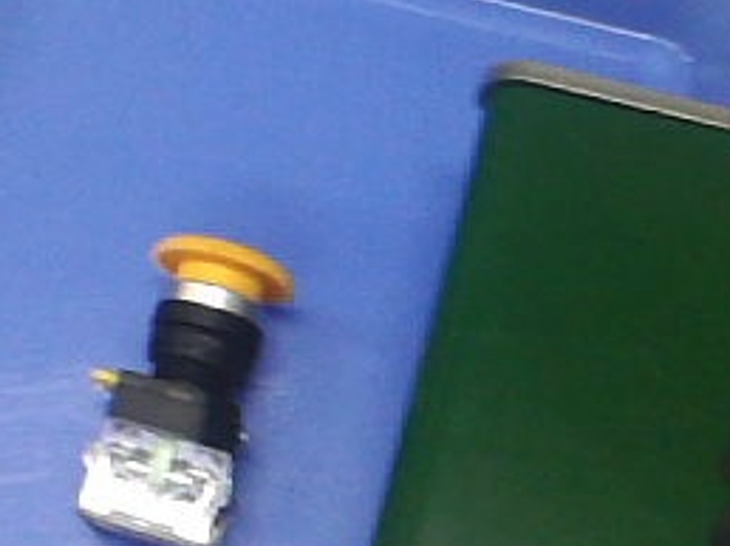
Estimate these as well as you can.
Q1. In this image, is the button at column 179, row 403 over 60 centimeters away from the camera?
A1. No

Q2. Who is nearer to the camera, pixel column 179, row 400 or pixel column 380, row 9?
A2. Pixel column 179, row 400

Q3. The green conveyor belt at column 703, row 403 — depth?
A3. 31.4 centimeters

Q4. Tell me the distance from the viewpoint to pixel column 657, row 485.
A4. 30.6 centimeters

